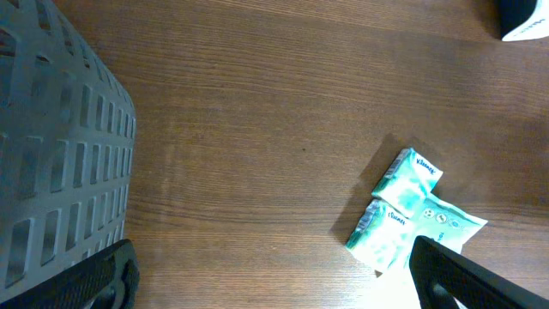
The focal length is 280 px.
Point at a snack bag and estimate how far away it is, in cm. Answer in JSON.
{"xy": [407, 184], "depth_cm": 34.4}
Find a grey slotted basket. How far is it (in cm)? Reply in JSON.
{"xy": [67, 112], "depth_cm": 14.8}
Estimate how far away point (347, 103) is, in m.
0.368
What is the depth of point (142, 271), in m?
0.325
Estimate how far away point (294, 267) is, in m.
0.352
